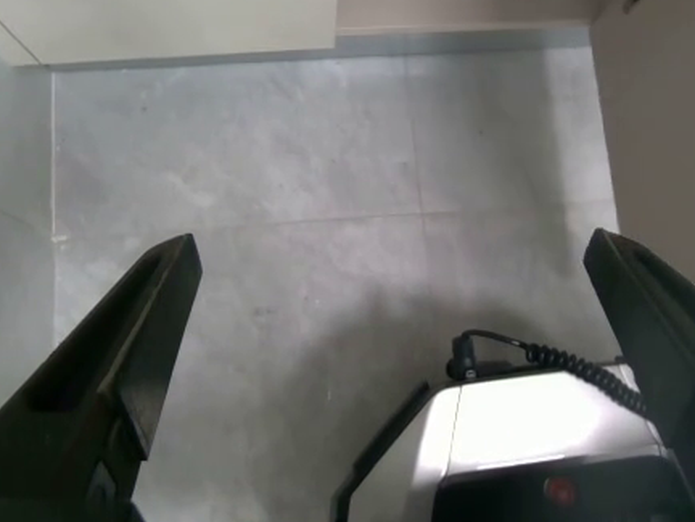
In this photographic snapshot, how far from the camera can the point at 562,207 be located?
852 millimetres

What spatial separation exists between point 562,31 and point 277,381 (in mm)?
687

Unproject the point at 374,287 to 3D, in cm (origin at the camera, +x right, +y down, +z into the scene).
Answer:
(4.0, 4.1, 81.2)

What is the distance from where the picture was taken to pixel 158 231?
804mm

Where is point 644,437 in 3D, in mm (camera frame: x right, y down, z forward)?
(309, 184, 531)

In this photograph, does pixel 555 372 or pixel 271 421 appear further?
pixel 271 421

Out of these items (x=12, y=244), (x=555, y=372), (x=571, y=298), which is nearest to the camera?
(x=555, y=372)

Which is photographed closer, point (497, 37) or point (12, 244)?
point (12, 244)

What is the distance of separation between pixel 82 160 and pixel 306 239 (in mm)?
370

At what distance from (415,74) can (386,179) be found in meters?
0.191

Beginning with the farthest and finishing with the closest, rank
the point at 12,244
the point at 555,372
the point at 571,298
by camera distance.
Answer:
the point at 571,298
the point at 12,244
the point at 555,372

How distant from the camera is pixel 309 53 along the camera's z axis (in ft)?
2.823

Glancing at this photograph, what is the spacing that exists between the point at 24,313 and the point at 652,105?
34.87 inches

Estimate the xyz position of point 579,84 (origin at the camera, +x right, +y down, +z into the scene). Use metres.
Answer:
(0.400, -0.304, 0.894)

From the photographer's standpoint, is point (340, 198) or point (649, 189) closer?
point (649, 189)

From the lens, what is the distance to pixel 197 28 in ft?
2.212

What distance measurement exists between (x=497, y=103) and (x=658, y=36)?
267 millimetres

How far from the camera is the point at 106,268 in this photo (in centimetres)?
79.5

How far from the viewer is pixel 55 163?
2.675 feet

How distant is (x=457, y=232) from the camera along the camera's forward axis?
0.835m

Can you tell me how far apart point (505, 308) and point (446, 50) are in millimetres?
444

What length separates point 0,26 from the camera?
63.5 cm

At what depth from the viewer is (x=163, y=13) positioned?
64.0 cm
